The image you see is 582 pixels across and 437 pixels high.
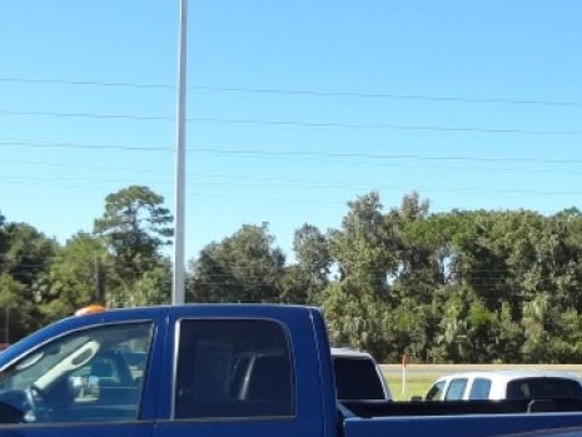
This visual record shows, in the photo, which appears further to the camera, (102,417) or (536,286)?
(536,286)

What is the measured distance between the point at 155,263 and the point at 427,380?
40.5m

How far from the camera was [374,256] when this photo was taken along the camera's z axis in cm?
6600

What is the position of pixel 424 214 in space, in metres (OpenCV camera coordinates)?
(10.64, -0.23, 76.83)

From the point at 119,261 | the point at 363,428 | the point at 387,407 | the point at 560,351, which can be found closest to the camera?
the point at 363,428

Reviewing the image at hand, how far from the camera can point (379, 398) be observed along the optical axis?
868cm

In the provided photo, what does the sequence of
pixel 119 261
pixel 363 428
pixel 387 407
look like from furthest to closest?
pixel 119 261
pixel 387 407
pixel 363 428

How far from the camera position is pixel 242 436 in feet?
15.8

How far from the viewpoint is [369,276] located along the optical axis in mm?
65756

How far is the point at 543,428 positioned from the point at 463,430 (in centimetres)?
42

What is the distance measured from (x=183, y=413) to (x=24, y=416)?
0.83 meters

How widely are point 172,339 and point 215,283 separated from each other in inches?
2687

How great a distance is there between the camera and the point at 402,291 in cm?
6737

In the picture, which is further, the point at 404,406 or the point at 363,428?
the point at 404,406

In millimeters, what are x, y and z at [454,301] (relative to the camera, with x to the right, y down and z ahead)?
(11445, 5803, 66958)

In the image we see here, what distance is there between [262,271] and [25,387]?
70.4 m

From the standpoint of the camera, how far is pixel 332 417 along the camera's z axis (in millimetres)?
4892

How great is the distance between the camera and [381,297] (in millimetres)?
66258

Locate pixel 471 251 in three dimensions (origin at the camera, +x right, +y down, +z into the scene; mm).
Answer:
(13201, 2435, 70590)

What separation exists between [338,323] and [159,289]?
12072 millimetres

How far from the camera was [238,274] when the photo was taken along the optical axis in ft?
245

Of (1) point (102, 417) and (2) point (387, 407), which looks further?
(2) point (387, 407)

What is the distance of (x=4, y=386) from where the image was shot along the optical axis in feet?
16.4
